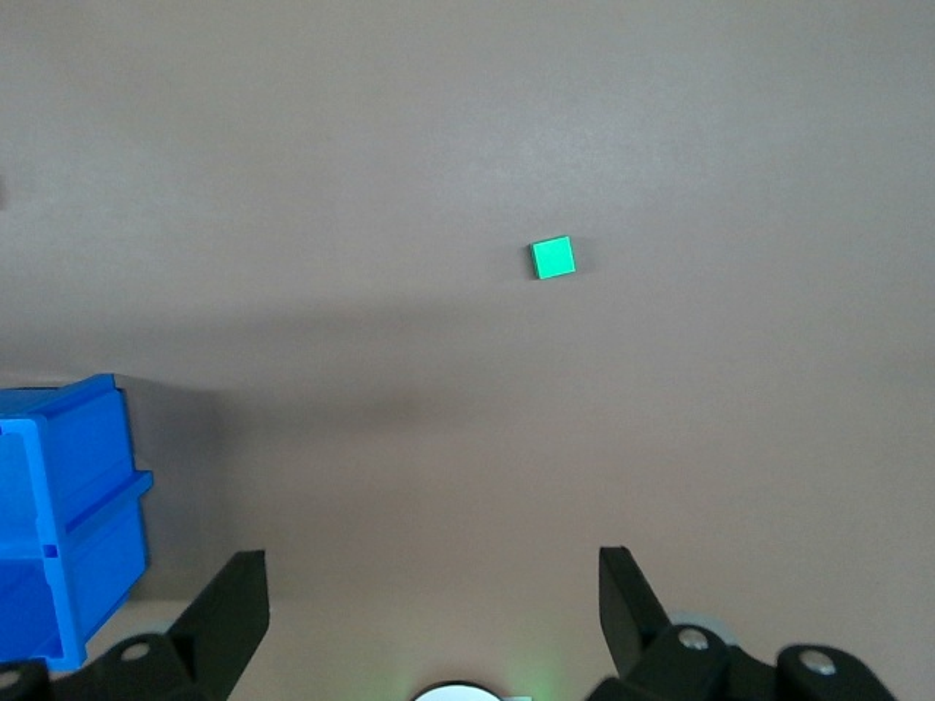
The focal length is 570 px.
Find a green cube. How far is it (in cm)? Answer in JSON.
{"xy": [552, 256], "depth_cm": 54.8}
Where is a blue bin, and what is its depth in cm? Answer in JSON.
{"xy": [73, 544], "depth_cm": 52.2}
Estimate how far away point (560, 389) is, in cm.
60.9
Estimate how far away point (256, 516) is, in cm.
65.4
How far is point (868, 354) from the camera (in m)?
0.591
